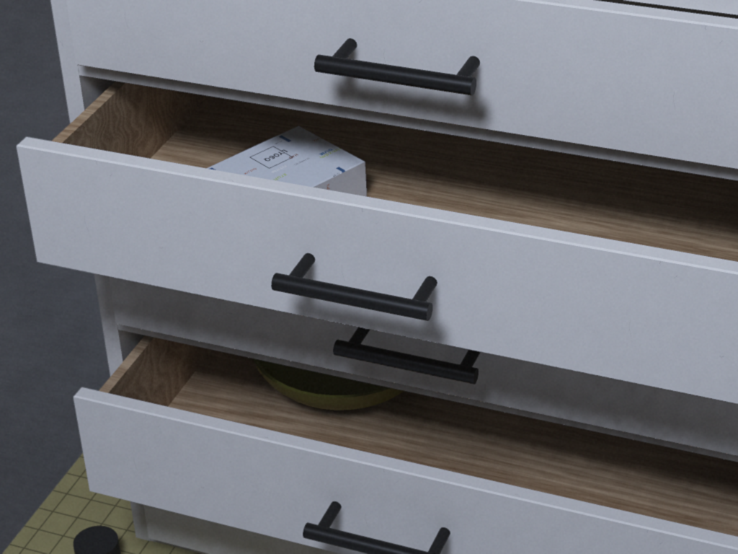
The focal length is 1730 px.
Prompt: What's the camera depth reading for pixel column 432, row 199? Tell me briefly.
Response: 1.21 meters, roughly.

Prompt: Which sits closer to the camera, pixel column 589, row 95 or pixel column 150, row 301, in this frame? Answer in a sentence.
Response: It's pixel column 589, row 95.

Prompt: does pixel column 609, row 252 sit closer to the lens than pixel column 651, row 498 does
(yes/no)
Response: yes

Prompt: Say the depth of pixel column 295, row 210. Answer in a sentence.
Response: Pixel column 295, row 210 sits about 1.06 meters away.

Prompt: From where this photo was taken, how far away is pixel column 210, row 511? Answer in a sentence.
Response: It's about 1.26 meters away.

